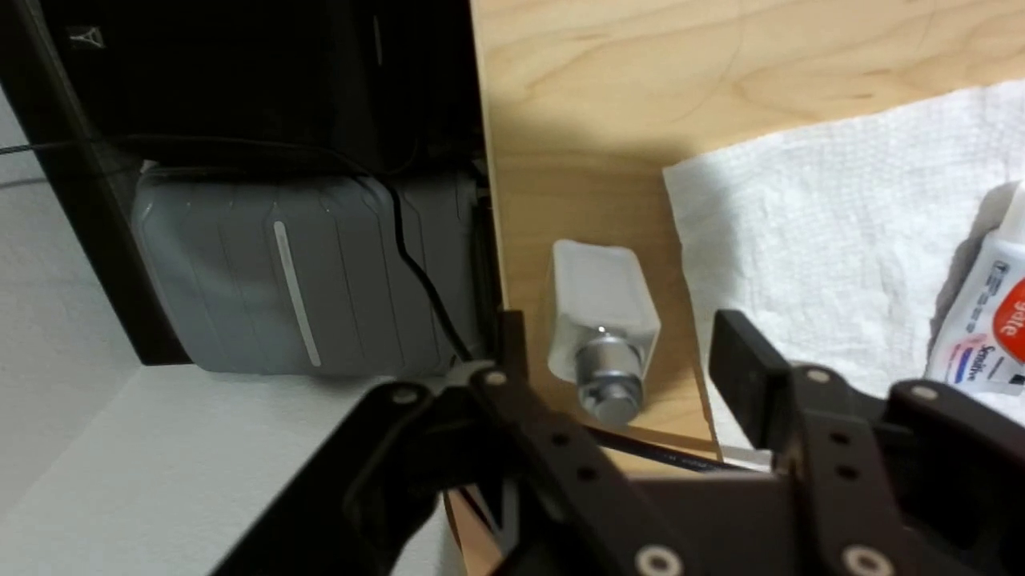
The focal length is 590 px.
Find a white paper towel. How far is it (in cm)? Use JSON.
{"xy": [817, 216], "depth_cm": 21.0}
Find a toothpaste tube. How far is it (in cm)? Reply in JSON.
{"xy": [989, 319], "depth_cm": 21.7}
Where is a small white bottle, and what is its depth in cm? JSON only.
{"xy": [604, 289], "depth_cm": 18.9}
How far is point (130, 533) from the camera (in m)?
0.803
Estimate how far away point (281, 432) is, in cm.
94.9
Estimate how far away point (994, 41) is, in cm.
18.0
